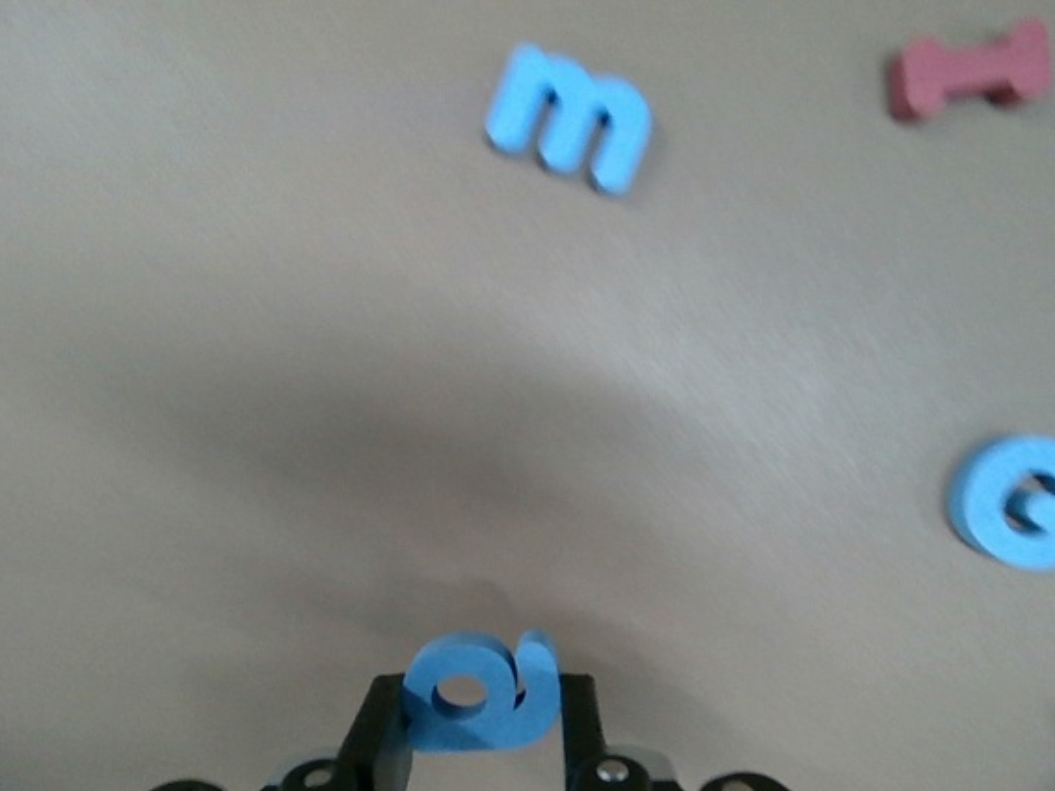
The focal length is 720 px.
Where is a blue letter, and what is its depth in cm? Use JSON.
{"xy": [536, 79], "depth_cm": 17.1}
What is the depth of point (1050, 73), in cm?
16.5
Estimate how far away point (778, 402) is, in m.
0.181
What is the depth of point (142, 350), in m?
0.188
